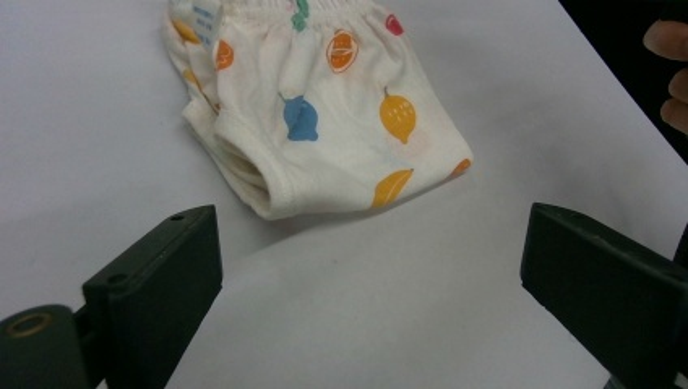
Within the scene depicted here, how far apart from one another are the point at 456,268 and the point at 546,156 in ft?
0.518

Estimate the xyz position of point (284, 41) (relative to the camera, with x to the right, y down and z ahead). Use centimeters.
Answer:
(-3.2, -8.2, 18.8)

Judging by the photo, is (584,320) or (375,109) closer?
(584,320)

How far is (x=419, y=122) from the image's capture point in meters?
0.227

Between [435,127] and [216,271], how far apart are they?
0.587 ft

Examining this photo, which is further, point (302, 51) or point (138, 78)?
point (302, 51)

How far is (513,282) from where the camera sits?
8.72 inches

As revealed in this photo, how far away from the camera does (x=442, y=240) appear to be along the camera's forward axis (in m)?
0.210

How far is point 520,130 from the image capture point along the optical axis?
296 millimetres

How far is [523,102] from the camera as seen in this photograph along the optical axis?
1.035 feet

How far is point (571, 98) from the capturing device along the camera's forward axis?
363mm

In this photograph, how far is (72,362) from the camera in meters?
0.047

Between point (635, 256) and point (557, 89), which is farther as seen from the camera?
point (557, 89)

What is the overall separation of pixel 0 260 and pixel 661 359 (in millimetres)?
185

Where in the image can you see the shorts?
(315,114)

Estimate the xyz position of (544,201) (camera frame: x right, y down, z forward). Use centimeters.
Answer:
(15.4, 0.5, 27.0)

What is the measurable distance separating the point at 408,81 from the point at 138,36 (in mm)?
157

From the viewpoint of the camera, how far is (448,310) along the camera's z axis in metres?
0.193
